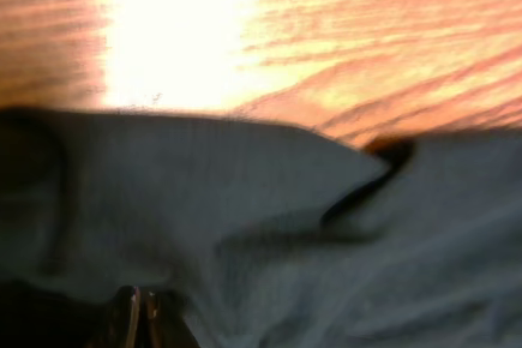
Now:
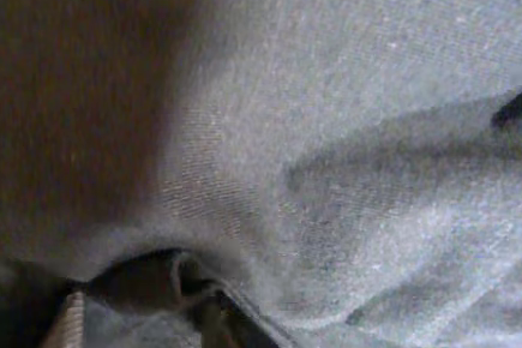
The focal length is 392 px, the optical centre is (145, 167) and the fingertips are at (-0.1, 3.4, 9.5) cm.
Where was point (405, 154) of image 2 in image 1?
[274, 237]
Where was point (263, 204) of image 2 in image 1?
[201, 265]
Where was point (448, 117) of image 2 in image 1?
[297, 216]
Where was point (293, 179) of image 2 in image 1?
[217, 250]
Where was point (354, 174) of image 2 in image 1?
[247, 248]
